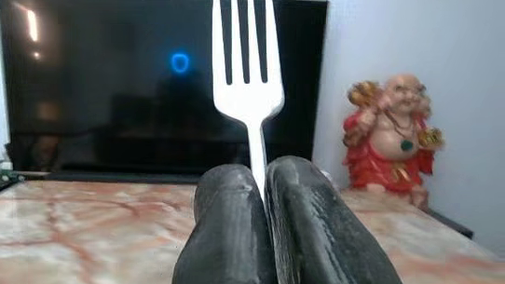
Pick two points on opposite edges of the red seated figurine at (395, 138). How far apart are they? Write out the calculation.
Actual size ≈ 31.1 cm
Endpoints: (344, 131), (441, 146)
Size in pixels = √((441 - 344)² + (146 - 131)²) = 98 px
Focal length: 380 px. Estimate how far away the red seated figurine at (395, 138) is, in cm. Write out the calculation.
Distance from the camera = focal length · actual size / size in pixels = 380 · 31.1 / 98 = 120.6 cm
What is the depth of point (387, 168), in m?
1.24
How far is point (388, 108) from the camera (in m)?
1.21
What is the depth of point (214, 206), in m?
0.08
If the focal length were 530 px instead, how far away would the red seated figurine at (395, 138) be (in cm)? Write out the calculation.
Distance from the camera = focal length · actual size / size in pixels = 530 · 31.1 / 98 = 168.2 cm
